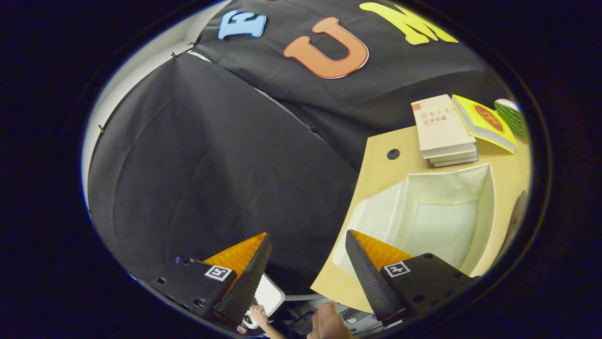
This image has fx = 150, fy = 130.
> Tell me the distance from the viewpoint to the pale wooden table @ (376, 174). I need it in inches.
Around 20.6 in.
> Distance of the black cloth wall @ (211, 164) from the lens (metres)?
About 0.632 m from the camera.
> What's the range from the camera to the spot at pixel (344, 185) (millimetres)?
That's 937 mm.
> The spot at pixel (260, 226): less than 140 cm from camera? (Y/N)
Y
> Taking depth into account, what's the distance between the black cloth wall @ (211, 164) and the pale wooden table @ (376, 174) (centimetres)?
I'd say 73.1 cm.
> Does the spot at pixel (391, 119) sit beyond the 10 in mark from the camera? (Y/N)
Y
